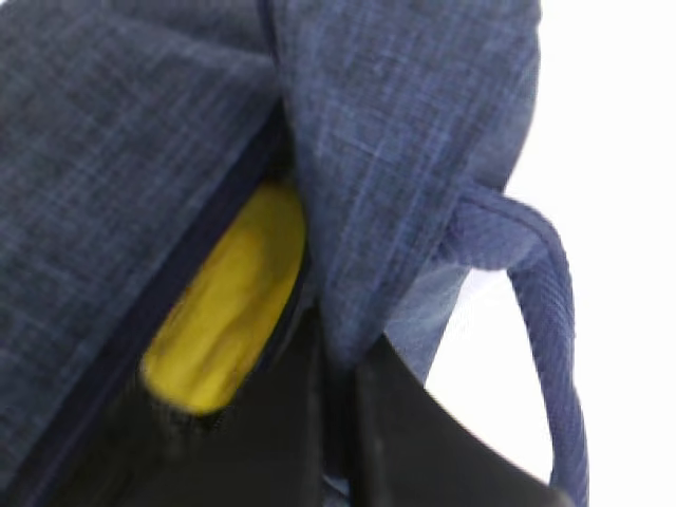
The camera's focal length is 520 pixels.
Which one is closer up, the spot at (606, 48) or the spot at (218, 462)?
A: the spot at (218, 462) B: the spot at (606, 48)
A
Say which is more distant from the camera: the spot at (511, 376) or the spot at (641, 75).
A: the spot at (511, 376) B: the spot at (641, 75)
A
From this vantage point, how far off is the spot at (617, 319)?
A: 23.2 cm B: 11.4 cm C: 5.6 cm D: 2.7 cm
A
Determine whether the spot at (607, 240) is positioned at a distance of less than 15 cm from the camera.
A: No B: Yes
A
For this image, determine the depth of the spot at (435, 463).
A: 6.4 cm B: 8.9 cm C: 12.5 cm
A
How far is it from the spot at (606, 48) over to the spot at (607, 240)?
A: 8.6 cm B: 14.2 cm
A
